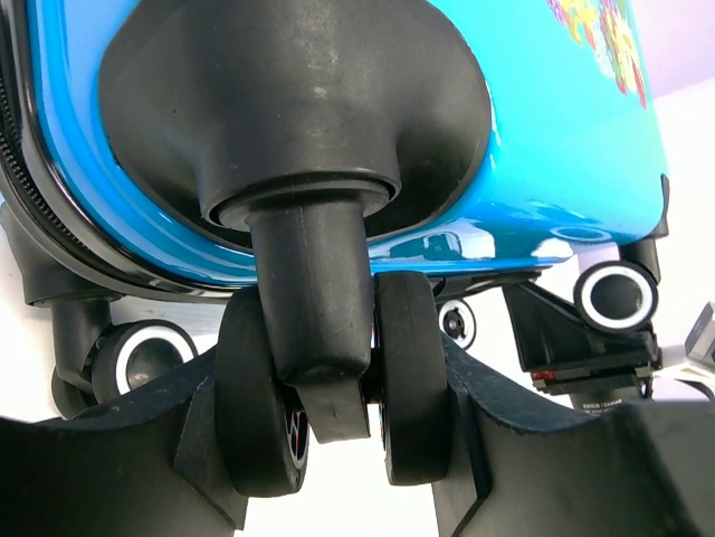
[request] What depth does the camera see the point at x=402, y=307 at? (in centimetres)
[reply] 10.8 cm
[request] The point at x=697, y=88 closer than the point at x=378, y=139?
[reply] nope
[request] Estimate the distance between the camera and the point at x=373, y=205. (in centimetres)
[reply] 9.5 cm
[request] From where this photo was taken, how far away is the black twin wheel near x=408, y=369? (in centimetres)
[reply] 10.1 cm
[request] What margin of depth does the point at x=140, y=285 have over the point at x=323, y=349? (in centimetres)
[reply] 5.1 cm
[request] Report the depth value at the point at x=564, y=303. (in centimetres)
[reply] 37.6 cm
